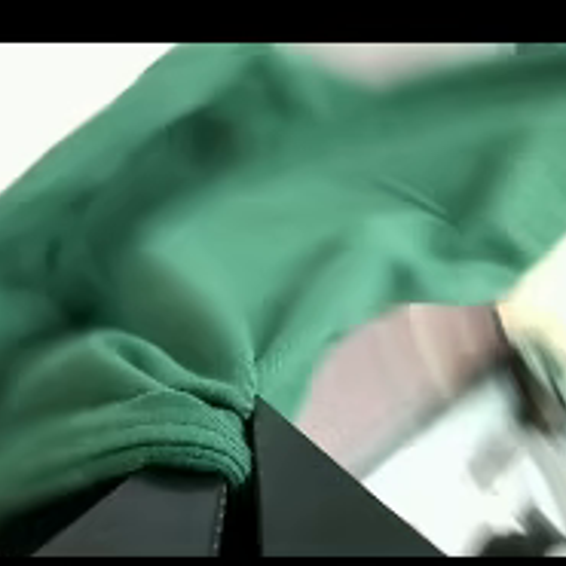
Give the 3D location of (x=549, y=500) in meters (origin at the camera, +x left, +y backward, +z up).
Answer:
(-0.343, -0.958, -0.281)

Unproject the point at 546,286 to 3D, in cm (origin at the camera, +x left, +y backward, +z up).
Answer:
(-35.9, -102.7, -0.5)

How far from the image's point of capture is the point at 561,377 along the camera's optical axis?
101.4cm

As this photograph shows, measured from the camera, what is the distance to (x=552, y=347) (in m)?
1.013

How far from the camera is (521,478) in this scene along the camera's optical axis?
911 millimetres

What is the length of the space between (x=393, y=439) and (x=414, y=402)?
0.064m

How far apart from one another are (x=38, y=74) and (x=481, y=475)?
665 mm

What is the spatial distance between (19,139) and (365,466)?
451 mm

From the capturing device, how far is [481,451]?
89.2 cm

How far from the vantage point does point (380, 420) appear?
30.26 inches

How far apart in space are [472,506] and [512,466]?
0.117 meters

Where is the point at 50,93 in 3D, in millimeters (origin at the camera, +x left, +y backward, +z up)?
(165, -518, 135)

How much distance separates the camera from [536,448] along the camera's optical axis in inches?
38.69

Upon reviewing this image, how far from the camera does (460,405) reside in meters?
0.874

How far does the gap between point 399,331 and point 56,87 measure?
1.486 feet

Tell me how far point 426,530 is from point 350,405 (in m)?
0.164

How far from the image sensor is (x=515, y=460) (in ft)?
3.036

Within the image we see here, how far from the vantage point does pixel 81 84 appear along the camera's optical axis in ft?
1.764
